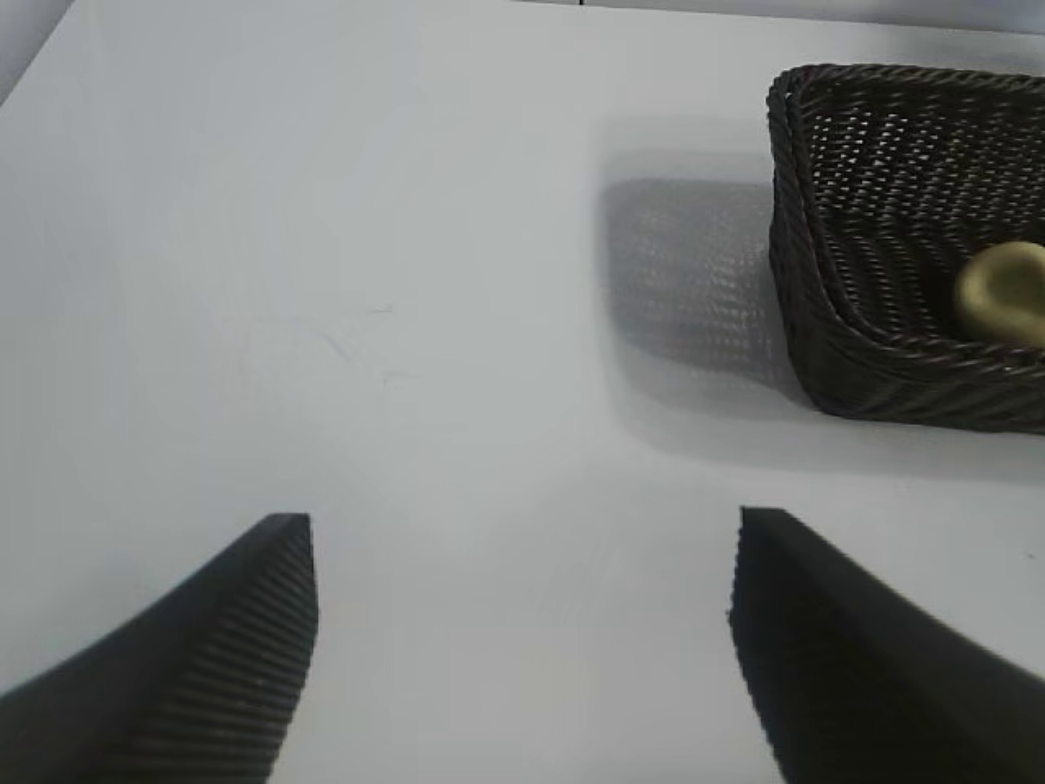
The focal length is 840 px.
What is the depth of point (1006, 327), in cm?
43.9
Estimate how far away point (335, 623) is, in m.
0.352
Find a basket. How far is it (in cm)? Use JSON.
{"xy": [911, 167], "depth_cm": 49.2}
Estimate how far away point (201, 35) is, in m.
0.600
